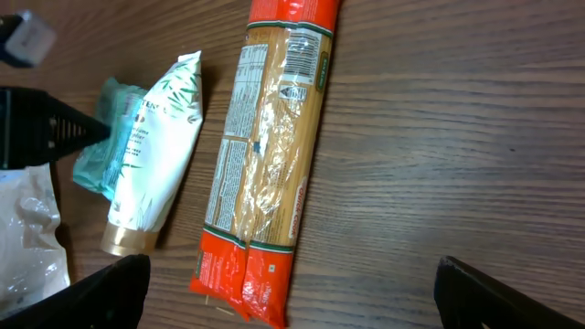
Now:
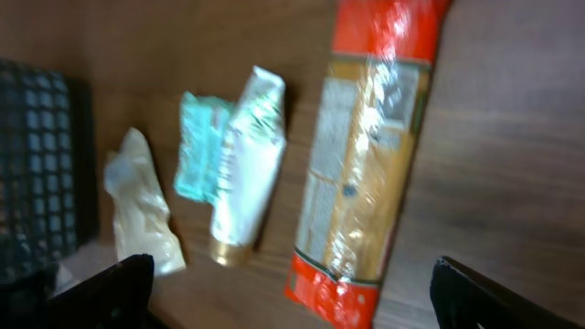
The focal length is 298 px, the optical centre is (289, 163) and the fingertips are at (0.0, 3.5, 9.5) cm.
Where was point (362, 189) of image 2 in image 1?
[271, 141]
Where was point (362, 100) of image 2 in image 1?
[273, 61]
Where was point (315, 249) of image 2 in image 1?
[224, 217]
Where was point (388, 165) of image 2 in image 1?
[296, 116]
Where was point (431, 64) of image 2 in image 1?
[333, 35]
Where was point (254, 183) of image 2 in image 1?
[165, 160]
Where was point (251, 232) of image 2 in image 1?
[157, 216]
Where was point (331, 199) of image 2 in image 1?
[242, 158]
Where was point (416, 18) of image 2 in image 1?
out of view
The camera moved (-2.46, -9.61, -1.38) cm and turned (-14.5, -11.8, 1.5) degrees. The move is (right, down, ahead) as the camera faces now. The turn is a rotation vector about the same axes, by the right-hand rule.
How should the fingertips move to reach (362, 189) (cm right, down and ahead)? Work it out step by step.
Same point in image 1: (271, 141)
Lens distortion: small
Without the rotation = (271, 141) rotated by (14.5, 11.8, -1.5) degrees = (332, 61)
Parallax in y = 61 - 189 = -128 px
Pixels from centre = 61 - 163 = -102 px
Depth = (focal length × move down - pixels from centre × move ahead) / parallax = (298 × (-9.61) - (-102) × (-1.38)) / (-128) = (-2863.78 - 140.76) / (-128) = -3004.54 / (-128) = 23.5 cm
Right of the camera = (x - centre x) × depth / focal length = (362 - 289) × 23.5 / 298 = 5.8 cm
Down from the camera = (y - centre y) × depth / focal length = (189 - 163) × 23.5 / 298 = 2.1 cm
Offset = (right, down, depth) - fingertips = (5.8, 2.1, 23.5) - (0.0, 3.5, 9.5) = (5.8, -1.4, 14.0) cm
Between the fingers? no
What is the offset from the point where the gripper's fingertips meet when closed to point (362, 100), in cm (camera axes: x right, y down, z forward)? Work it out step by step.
Same point in image 1: (273, 61)
Lens distortion: small
Without the rotation = (273, 61) rotated by (14.5, 11.8, -1.5) degrees = (333, -36)
Parallax in y = -36 - 100 = -136 px
Pixels from centre = -36 - 163 = -199 px
Depth = (focal length × move down - pixels from centre × move ahead) / parallax = (298 × (-9.61) - (-199) × (-1.38)) / (-136) = (-2863.78 - 274.62) / (-136) = -3138.4 / (-136) = 23.1 cm
Right of the camera = (x - centre x) × depth / focal length = (362 - 289) × 23.1 / 298 = 5.7 cm
Down from the camera = (y - centre y) × depth / focal length = (100 - 163) × 23.1 / 298 = -4.9 cm
Offset = (right, down, depth) - fingertips = (5.7, -4.9, 23.1) - (0.0, 3.5, 9.5) = (5.7, -8.4, 13.6) cm
Between the fingers? no
